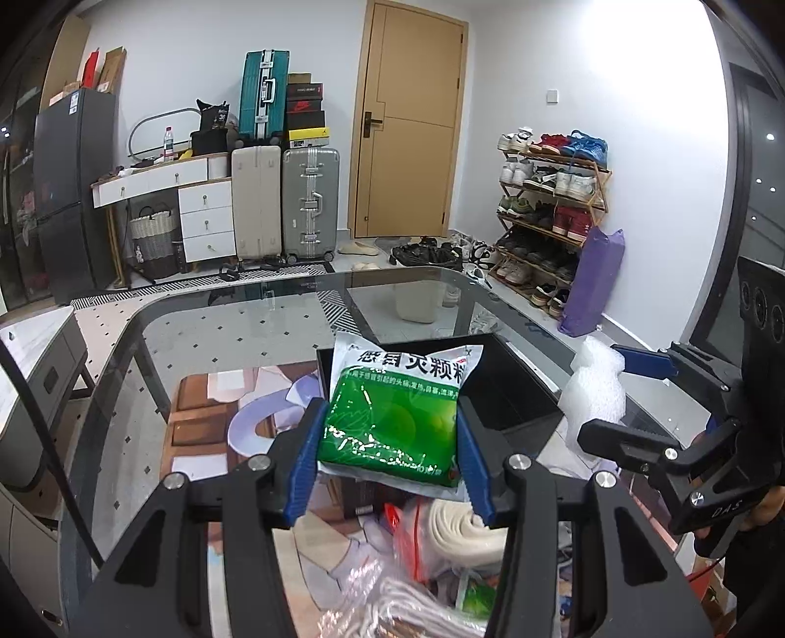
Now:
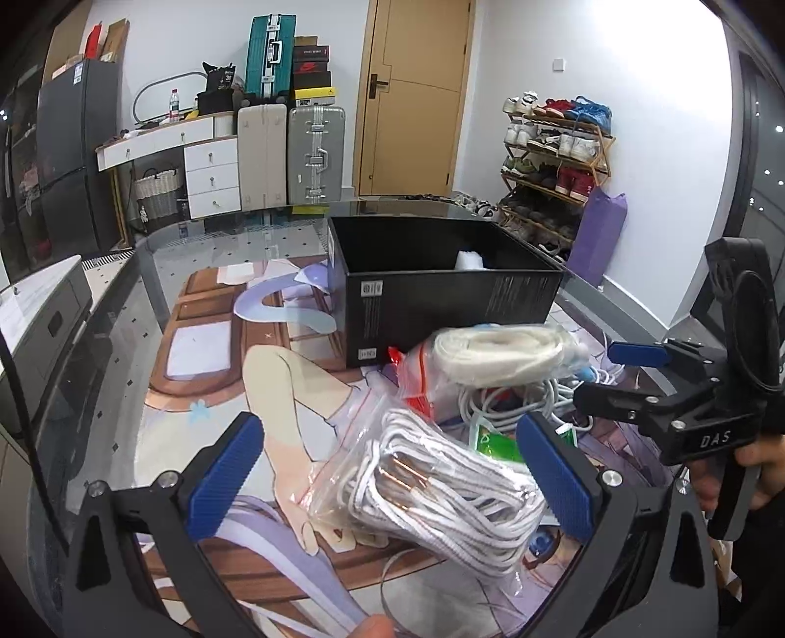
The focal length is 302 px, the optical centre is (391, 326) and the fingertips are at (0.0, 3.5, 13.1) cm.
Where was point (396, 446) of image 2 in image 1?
[392, 612]
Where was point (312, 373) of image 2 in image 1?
[312, 523]
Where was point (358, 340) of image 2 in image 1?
[354, 499]
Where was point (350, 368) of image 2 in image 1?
[348, 519]
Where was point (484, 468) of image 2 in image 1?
[466, 631]
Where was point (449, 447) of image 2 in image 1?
[437, 616]
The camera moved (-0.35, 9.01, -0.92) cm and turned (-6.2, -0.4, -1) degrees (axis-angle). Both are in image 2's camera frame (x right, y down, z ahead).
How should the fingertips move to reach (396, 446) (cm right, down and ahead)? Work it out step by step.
Match in image 1: (392, 612)
Lens distortion: too large to triangulate
Depth ≈ 13.8 cm
Right of the camera ≈ 0.2 cm
Down from the camera ≈ 5.8 cm
Offset = (right, down, depth) - fingertips = (0.2, 5.8, 13.8) - (0.0, 3.5, 13.1) = (0.2, 2.3, 0.7) cm
Would the fingertips close on that exact spot? no
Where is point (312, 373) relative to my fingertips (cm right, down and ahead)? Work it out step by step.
Match in image 1: (312, 523)
Lens distortion: too large to triangulate
Depth ≈ 20.5 cm
Right of the camera ≈ -5.5 cm
Down from the camera ≈ 3.3 cm
Offset = (right, down, depth) - fingertips = (-5.5, 3.3, 20.5) - (0.0, 3.5, 13.1) = (-5.5, -0.2, 7.4) cm
Would the fingertips close on that exact spot? no
